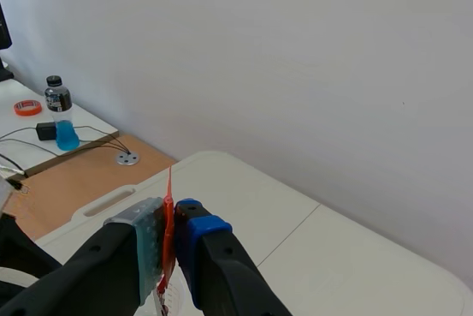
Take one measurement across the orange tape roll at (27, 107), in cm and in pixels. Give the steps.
Physical size ≈ 9.7 cm
Edges: (14, 110), (41, 106)
Size in pixels = √((41 − 14)² + (110 − 106)²) = 27 px
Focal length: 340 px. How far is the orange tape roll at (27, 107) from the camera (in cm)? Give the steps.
Distance = focal length × physical size ÷ size in pixels = 340 × 9.7 ÷ 27 = 122.1 cm
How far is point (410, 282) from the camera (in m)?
0.51
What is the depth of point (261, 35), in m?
0.68
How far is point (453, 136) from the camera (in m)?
0.54
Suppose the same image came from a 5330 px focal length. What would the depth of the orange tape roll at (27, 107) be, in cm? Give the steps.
Distance = focal length × physical size ÷ size in pixels = 5330 × 9.7 ÷ 27 = 1914.9 cm
